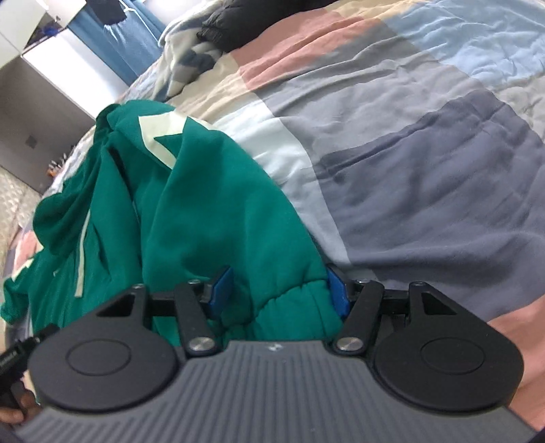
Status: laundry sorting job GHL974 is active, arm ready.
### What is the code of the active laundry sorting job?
The active job's code is GHL974.

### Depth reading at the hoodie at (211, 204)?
155 millimeters

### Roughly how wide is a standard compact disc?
About 12 centimetres across.

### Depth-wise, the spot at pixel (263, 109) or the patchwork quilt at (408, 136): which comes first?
the patchwork quilt at (408, 136)

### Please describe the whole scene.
A crumpled green garment with pale stripes lies on a bedcover with patches of grey, blue, white and peach. Black gripper fingers reach in from the bottom of the view, and there is dark fabric at the top. More cloth and some darker items can be seen toward the left edge.

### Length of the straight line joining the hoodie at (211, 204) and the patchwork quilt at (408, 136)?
143 millimeters

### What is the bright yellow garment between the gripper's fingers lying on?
The garment is green, and it's on a multicoloured bedcover.

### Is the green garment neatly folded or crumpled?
It is crumpled, lying in loose folds.

